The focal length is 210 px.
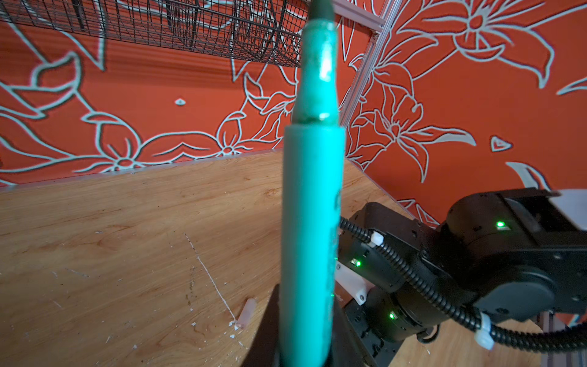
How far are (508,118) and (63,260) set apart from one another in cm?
89.1

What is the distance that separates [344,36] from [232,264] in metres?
0.638

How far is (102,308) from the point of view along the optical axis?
269 millimetres

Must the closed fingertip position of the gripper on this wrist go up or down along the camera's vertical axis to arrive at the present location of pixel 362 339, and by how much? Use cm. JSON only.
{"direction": "down", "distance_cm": 12.1}

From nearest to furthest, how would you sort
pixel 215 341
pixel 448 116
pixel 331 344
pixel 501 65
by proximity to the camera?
pixel 331 344
pixel 215 341
pixel 501 65
pixel 448 116

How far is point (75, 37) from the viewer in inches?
12.45

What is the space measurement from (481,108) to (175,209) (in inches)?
29.53

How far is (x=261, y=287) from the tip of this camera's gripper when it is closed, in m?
0.286

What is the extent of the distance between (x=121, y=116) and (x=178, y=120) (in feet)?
0.327

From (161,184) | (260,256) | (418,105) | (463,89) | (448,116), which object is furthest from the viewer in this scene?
(418,105)

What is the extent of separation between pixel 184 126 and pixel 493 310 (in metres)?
0.573

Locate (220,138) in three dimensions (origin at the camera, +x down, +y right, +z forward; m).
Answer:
(-0.097, -0.214, 0.564)

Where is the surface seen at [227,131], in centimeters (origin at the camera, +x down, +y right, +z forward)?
(-11.5, -19.4, 56.7)

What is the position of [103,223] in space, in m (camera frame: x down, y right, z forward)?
(0.074, -0.330, 0.348)

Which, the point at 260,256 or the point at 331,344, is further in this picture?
the point at 260,256

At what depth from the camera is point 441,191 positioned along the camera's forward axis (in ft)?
2.050

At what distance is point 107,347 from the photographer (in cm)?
24.5

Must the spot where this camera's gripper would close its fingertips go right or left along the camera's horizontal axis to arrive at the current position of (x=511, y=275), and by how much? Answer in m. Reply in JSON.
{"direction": "right", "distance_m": 0.141}

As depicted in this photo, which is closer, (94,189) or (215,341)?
(215,341)

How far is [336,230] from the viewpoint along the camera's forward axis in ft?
0.166

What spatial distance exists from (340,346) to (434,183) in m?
0.699

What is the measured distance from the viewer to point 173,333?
0.271 metres

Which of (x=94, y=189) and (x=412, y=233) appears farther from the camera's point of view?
(x=94, y=189)

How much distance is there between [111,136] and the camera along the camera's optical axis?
1.364ft

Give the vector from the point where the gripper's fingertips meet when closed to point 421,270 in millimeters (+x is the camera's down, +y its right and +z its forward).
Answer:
(23, 103, 78)

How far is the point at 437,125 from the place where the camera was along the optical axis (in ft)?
1.979

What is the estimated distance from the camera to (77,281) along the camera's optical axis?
28.2cm
